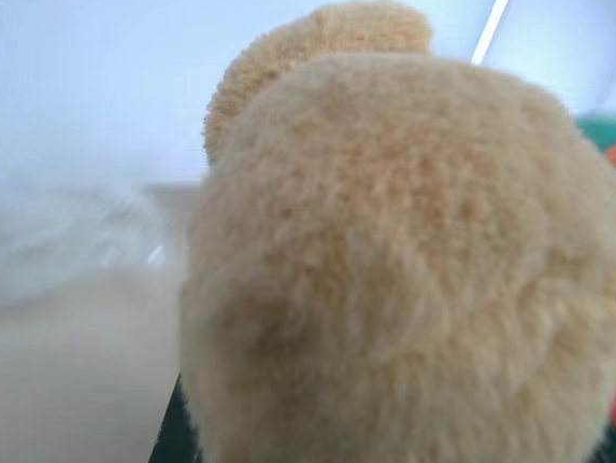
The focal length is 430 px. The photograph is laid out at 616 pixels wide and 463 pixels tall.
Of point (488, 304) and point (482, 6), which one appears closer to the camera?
point (488, 304)

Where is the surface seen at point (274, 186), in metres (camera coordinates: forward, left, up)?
(0.061, 0.005, 0.006)

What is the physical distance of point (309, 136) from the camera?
0.061 metres

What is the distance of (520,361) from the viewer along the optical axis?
57mm

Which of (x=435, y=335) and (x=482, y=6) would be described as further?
(x=482, y=6)

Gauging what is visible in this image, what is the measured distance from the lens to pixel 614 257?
0.194 feet

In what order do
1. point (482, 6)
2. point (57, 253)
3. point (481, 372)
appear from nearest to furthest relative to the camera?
point (481, 372), point (57, 253), point (482, 6)

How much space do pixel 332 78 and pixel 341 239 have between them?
2.5cm

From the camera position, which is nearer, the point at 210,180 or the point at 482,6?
the point at 210,180

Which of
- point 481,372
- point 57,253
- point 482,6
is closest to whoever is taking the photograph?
point 481,372

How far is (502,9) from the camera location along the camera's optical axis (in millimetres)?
737

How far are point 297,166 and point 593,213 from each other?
0.043 metres

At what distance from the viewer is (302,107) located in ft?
0.206

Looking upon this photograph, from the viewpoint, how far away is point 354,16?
0.265ft

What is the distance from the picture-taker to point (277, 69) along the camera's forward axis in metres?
0.074

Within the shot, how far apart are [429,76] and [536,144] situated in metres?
0.019

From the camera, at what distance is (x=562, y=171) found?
61 millimetres

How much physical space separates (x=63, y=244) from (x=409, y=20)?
36.7 centimetres

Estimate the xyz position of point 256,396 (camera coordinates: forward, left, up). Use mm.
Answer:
(59, 7, -23)

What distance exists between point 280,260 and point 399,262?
0.052 ft

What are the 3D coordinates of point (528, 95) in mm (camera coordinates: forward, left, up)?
(66, -35, 22)

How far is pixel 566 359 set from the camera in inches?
2.28
